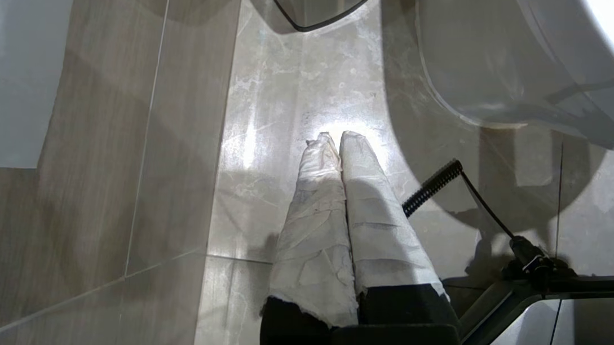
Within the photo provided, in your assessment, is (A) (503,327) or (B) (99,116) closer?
(B) (99,116)

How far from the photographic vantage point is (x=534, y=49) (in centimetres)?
36.1

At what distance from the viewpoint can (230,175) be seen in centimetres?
67.7

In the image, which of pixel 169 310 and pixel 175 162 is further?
pixel 169 310

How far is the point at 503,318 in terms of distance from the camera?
1.382 feet

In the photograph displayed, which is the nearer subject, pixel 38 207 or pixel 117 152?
pixel 38 207

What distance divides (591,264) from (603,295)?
1.069ft

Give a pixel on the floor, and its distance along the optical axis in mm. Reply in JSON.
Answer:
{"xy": [290, 88], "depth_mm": 696}

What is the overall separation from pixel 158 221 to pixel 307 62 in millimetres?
409

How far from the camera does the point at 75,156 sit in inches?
11.48

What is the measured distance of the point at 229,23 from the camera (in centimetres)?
65.6

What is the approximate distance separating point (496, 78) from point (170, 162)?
1.545ft

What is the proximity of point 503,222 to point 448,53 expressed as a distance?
32.8 centimetres

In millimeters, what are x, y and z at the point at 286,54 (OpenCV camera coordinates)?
(-38, -227, 703)

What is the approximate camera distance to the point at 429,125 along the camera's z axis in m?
0.70

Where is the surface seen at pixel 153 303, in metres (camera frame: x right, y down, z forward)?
(-0.200, 0.170, 0.481)

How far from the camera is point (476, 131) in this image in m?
0.70

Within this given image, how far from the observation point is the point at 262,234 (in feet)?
2.19
